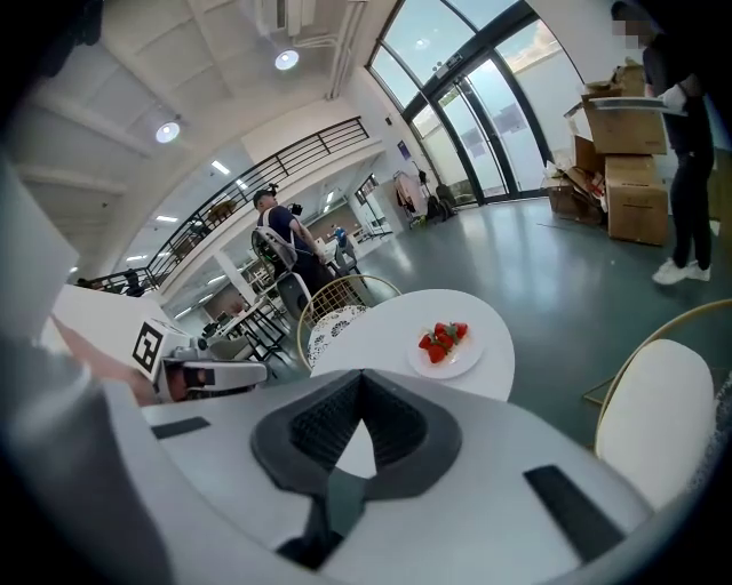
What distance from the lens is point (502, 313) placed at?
1.01 m

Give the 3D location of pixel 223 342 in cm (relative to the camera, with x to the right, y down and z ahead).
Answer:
(-152.3, 58.3, 150.3)

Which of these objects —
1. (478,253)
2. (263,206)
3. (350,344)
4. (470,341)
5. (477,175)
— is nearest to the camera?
(470,341)

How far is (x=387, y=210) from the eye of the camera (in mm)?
5249

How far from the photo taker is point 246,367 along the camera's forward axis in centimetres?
16.5

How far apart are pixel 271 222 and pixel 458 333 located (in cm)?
147.8

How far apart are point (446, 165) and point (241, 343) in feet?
16.21

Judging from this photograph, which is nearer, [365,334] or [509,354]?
[509,354]

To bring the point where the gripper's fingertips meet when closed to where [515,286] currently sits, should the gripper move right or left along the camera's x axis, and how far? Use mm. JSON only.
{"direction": "right", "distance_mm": 1196}

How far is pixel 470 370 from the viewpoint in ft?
0.84

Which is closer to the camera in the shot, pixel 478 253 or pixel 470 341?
pixel 470 341

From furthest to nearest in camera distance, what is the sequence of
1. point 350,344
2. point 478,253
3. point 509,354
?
point 478,253, point 350,344, point 509,354

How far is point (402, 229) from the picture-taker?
5.05m

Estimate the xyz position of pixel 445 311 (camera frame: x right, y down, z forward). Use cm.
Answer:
(20.5, 6.0, 41.9)

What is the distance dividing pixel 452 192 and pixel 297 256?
4073 millimetres

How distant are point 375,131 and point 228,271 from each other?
5467 mm

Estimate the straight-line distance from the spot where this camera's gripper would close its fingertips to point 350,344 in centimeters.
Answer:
42.6

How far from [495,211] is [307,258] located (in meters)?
3.15

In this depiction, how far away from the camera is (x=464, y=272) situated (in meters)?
1.73

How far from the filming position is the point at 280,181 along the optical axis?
3659 mm

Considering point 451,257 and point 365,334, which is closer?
point 365,334

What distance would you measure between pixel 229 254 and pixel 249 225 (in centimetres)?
108.5

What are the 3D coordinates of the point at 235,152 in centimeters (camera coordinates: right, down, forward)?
(-342.1, -356.0, 316.4)

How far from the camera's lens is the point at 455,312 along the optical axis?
39.5 cm

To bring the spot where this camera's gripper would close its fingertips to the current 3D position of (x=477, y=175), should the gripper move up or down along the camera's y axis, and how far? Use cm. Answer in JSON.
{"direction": "up", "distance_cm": 230.3}

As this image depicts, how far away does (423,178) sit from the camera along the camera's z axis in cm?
335.4

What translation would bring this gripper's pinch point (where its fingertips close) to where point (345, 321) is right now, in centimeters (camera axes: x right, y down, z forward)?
(-9.3, 11.8, 75.8)
